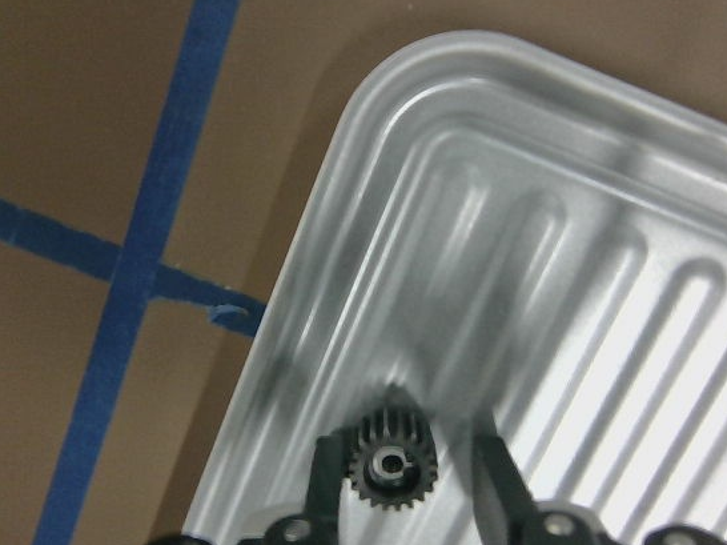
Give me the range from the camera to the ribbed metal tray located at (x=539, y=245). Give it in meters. Somewhere near 0.141 meters.
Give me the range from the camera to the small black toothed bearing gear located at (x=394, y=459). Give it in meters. Somewhere near 0.140 meters.
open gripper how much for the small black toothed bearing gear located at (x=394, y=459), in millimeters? Looks like 19 millimeters.
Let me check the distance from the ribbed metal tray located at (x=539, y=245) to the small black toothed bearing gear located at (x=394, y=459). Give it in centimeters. Best guess: 5.8 centimeters.
